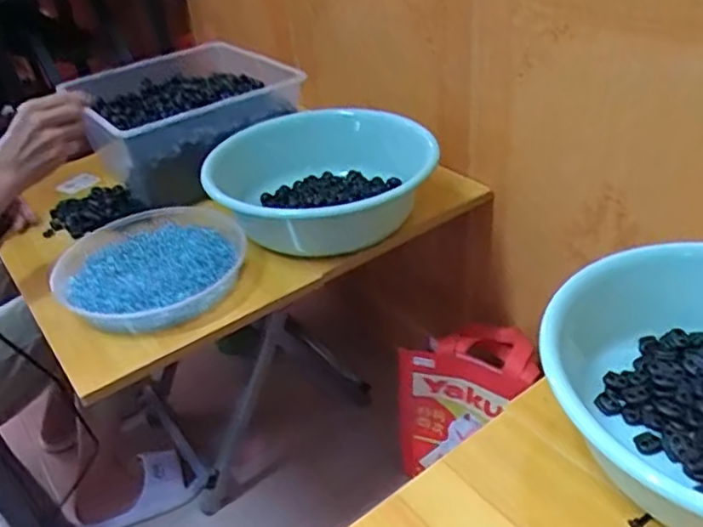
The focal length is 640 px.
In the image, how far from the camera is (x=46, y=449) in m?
1.20

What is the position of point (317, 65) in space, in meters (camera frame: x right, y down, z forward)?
(-0.065, -0.381, 1.229)

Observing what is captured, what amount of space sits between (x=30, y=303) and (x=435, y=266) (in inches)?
23.23

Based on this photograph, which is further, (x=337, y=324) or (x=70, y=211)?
(x=337, y=324)

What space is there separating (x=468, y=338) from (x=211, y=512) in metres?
0.53

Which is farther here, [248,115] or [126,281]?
[248,115]

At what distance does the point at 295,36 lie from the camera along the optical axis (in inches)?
46.31

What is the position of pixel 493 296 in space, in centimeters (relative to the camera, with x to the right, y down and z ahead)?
(23.8, 5.5, 107.4)

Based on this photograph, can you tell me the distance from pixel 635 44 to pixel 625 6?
40 mm

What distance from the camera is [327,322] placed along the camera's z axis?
1076 mm

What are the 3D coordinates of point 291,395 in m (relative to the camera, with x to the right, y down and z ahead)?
(-0.108, 0.239, 1.153)

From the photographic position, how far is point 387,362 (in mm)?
1141

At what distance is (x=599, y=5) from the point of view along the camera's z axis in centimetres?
65.6

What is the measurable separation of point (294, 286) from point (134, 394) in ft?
1.94

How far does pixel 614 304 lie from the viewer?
585mm

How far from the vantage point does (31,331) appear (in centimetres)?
88.2

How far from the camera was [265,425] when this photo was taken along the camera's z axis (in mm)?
1176

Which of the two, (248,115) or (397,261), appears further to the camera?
(397,261)

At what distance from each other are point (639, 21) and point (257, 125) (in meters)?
0.49

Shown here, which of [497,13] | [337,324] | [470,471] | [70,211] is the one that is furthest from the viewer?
[337,324]

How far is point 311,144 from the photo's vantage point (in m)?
0.88

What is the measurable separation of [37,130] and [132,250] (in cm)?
18.2

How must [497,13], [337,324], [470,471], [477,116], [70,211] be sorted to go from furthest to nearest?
[337,324]
[70,211]
[477,116]
[497,13]
[470,471]
